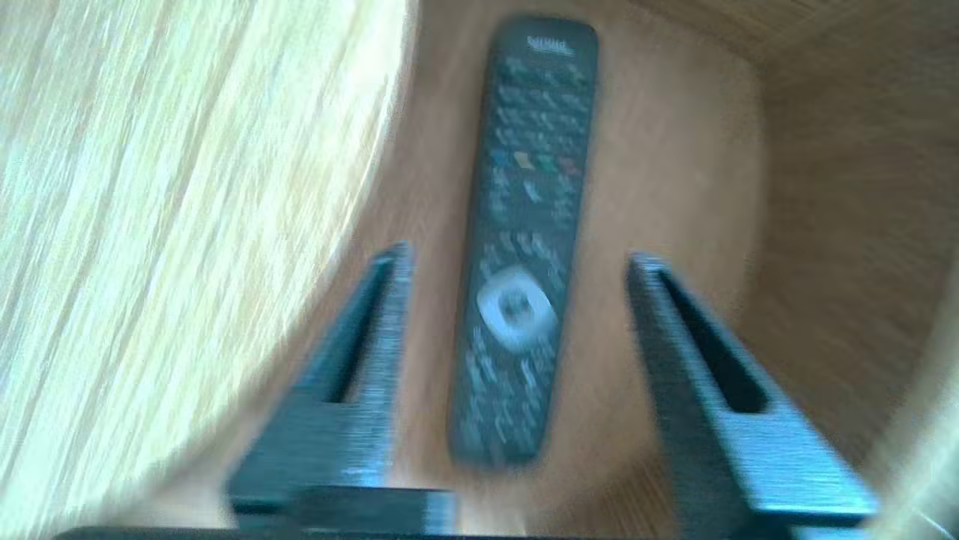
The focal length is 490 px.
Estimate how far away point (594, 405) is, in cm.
23.9
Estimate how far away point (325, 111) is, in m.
0.12
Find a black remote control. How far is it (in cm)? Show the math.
Pixel: (529, 149)
Edge pixels: (468, 236), (575, 249)
Size in pixels = sqrt((575 - 468)^2 + (249 - 236)^2) = 108 px
True size ≈ 4.6 cm
Depth = focal length * true size / size in pixels = 490 * 4.6 / 108 = 20.9 cm
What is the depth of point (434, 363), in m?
0.22
